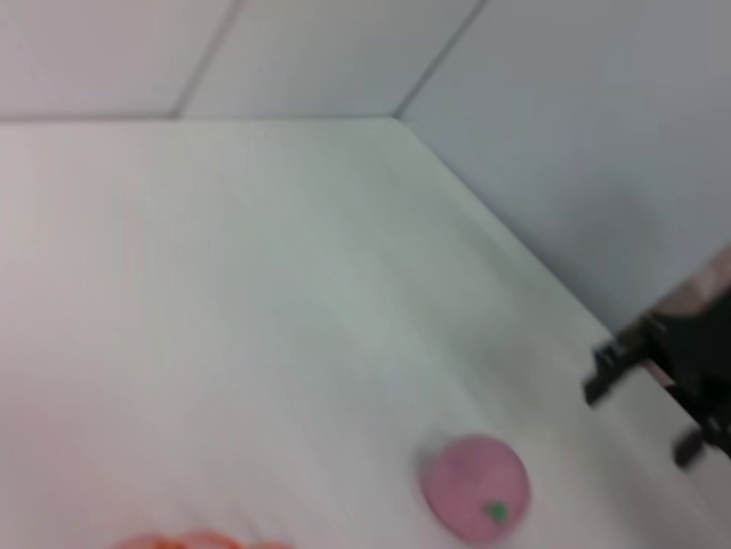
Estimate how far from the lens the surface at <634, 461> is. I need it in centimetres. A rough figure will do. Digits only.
62
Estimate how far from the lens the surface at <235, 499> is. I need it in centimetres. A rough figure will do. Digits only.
35
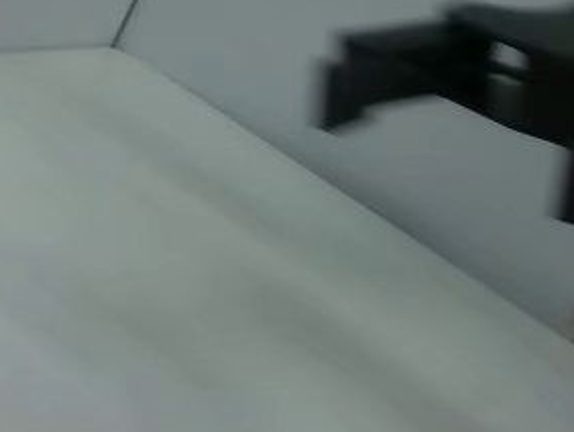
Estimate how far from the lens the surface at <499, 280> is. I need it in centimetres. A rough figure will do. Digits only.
84
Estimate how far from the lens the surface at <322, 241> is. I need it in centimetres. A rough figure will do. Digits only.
76
